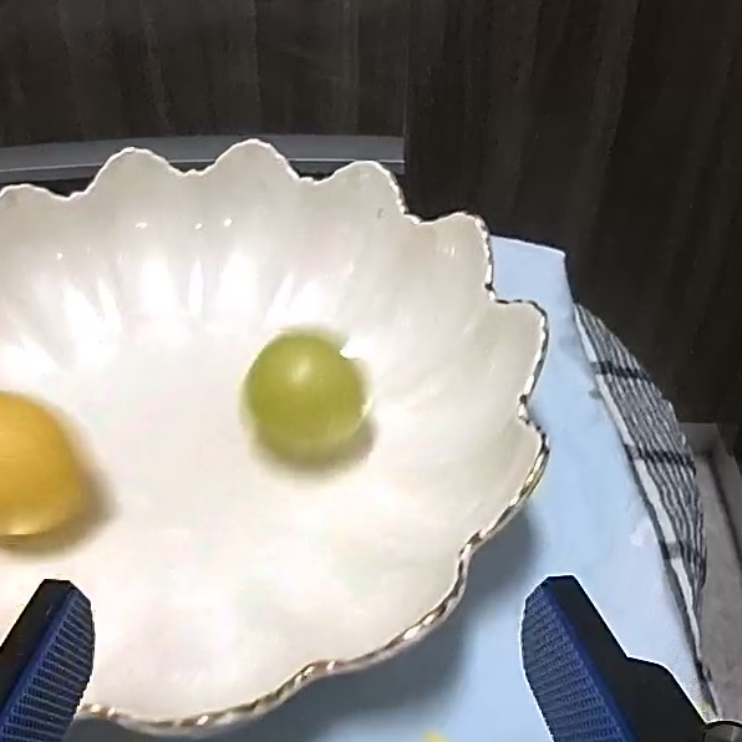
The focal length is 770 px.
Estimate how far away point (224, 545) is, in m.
0.281
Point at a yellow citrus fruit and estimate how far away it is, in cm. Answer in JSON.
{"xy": [8, 463], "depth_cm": 24.9}
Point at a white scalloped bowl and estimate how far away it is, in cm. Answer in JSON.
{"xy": [235, 575], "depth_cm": 27.0}
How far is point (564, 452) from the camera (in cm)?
29.9
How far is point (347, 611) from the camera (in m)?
0.246
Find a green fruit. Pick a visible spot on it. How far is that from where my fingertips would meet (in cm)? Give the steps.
Where the fingertips would meet: at (312, 598), depth ≈ 12.9 cm
Green fruit: at (305, 396), depth ≈ 28.4 cm
Ahead = object depth − fingertip depth = 28.4 − 12.9 = 15.5 cm
Right of the fingertips ≈ -0.1 cm
Down from the fingertips ≈ -3.3 cm
Total distance = √(ahead² + right² + down²) = √(15.5² + (-0.1)² + (-3.3)²) = 15.8 cm
